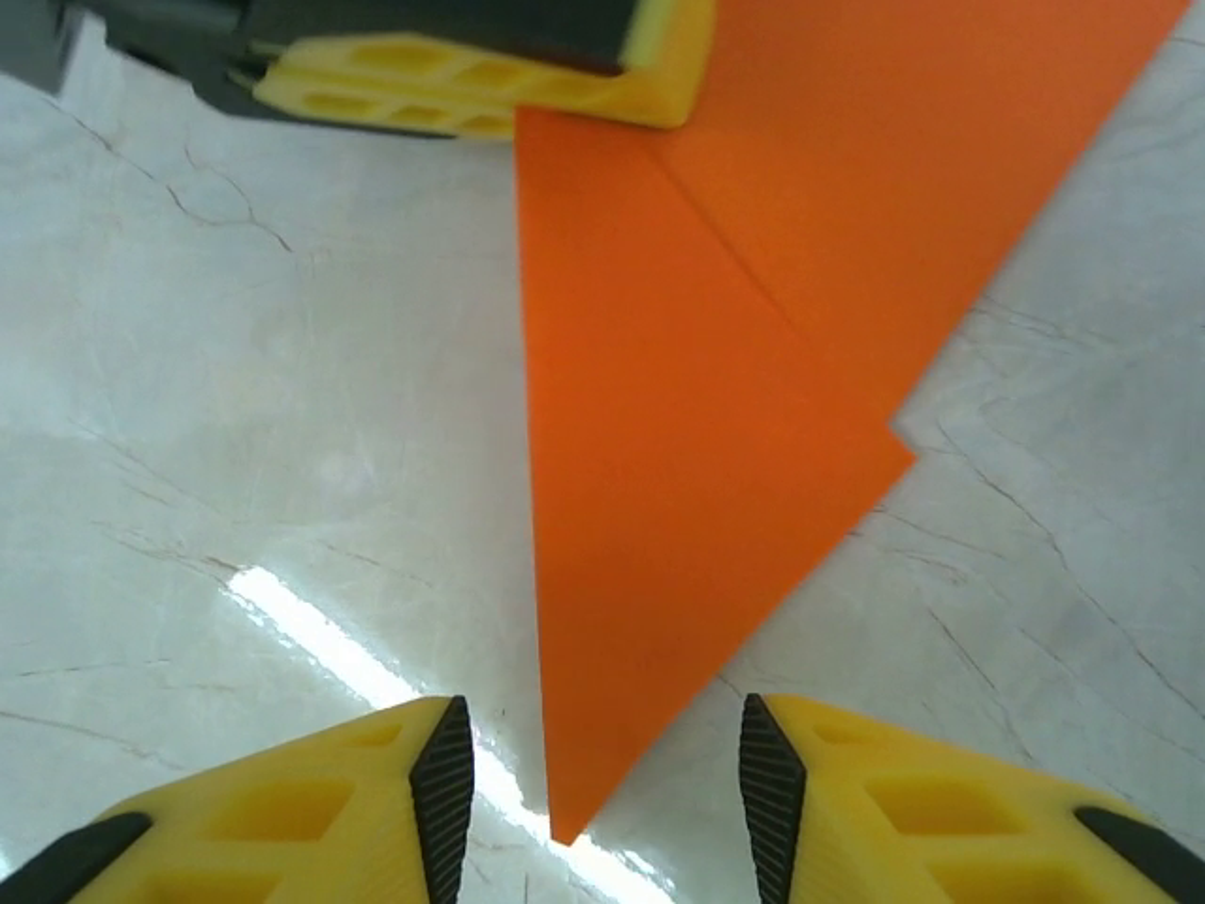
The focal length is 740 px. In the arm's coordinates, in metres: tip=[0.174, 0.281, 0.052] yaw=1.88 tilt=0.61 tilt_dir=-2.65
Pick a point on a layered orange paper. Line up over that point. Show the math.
Layered orange paper: at (746, 277)
Where the gripper would land: (633, 681)
Offset right in the image ≈ 0.023 m
Offset up in the image ≈ 0.072 m
Image right, in the arm's axes = (cos(yaw), sin(yaw)) = (cos(1.88), sin(1.88)) = (-0.304, 0.953)
Image up, in the arm's axes = (-sin(yaw), cos(yaw)) = (-0.953, -0.304)
Move = offset right * image right + offset up * image up = 0.023 * (-0.304, 0.953) + 0.072 * (-0.953, -0.304) = (-0.076, 0.000) m
Target = tip + move = (0.174, 0.281) + (-0.076, 0.000) = (0.098, 0.281) m
Distance to move = sqrt((-0.076)^2 + 0.000^2) = 0.076 m
Lined up already (within 0.02 m)? 0.076 >= 0.02, so no
